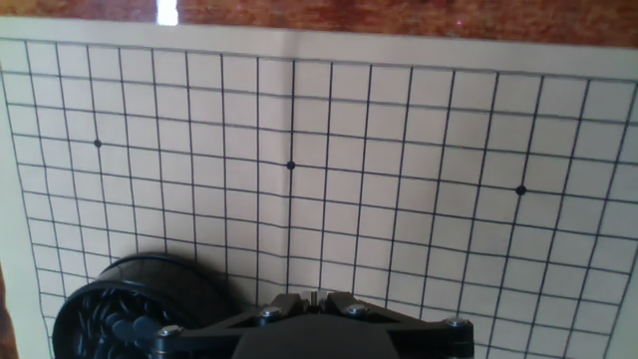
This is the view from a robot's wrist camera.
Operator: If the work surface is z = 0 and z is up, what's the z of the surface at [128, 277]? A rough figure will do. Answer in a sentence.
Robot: Its height is 5 cm.
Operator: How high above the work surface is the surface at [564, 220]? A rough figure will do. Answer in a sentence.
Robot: It's 0 cm up.
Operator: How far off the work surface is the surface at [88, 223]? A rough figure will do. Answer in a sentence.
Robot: It's 0 cm up.
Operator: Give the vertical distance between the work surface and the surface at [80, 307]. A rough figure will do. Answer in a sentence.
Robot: Its height is 5 cm.
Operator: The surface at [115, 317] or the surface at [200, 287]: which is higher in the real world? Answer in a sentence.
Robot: The surface at [115, 317] is higher.
